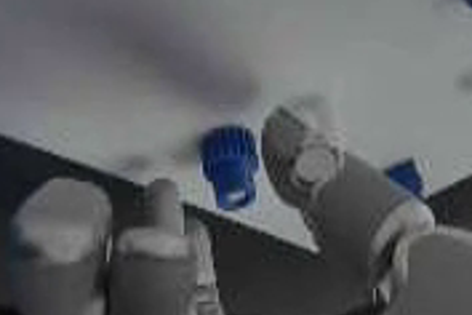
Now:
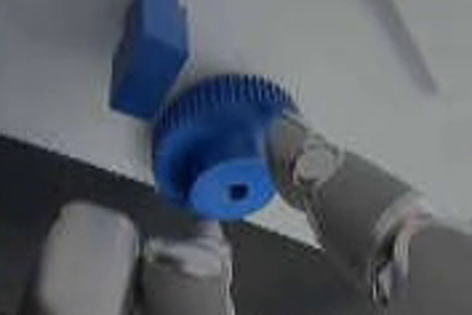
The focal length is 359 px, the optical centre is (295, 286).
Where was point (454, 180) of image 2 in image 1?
[369, 53]
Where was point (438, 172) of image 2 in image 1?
[330, 21]
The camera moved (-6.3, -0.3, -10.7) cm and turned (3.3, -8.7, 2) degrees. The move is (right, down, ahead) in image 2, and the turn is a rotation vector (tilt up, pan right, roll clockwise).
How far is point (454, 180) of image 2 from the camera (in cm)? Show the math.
Same point in image 1: (369, 53)
Lens distortion: too large to triangulate
Estimated depth ~ 21.7 cm
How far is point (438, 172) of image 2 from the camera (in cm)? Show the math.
Same point in image 1: (330, 21)
Lens distortion: too large to triangulate
Estimated depth ~ 20.4 cm
